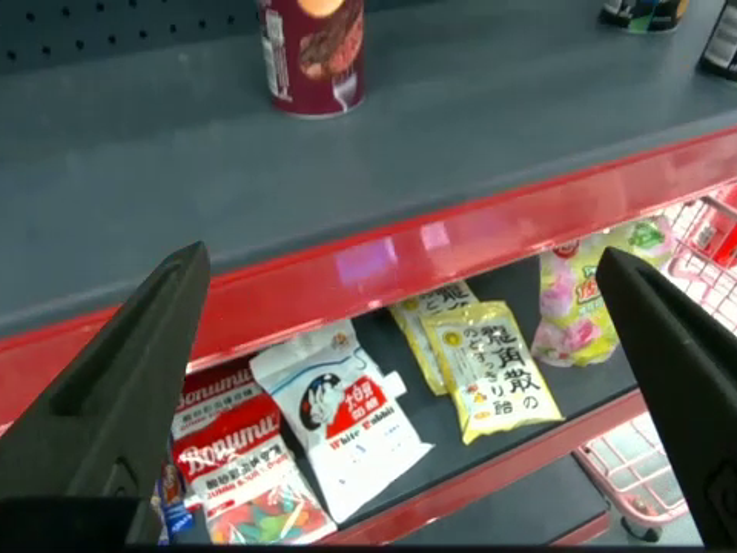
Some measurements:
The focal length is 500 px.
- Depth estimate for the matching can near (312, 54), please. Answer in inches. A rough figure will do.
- 12 inches
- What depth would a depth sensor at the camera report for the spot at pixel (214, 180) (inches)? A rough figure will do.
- 11 inches
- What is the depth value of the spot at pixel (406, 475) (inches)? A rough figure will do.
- 23 inches
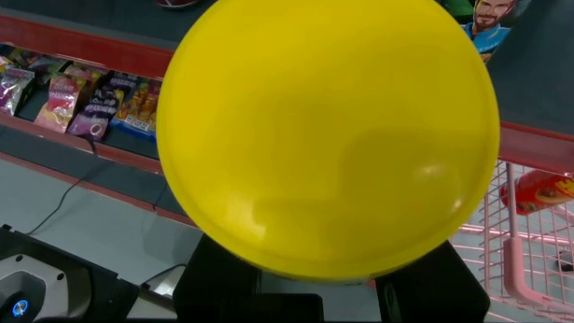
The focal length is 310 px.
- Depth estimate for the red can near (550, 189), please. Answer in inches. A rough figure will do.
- 19 inches
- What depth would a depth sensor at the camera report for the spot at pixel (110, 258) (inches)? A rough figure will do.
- 47 inches
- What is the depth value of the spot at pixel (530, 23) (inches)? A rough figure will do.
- 13 inches
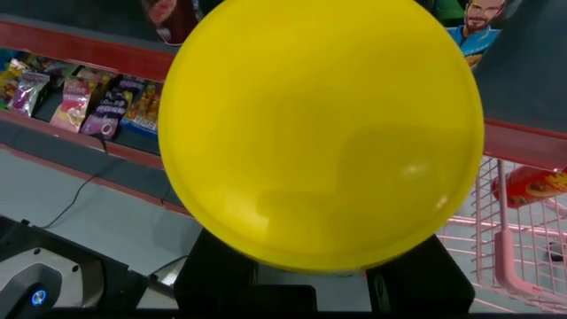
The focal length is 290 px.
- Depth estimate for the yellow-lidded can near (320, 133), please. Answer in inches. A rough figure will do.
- 3 inches
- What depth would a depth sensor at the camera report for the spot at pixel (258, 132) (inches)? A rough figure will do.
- 3 inches
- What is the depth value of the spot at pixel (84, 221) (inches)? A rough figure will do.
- 50 inches
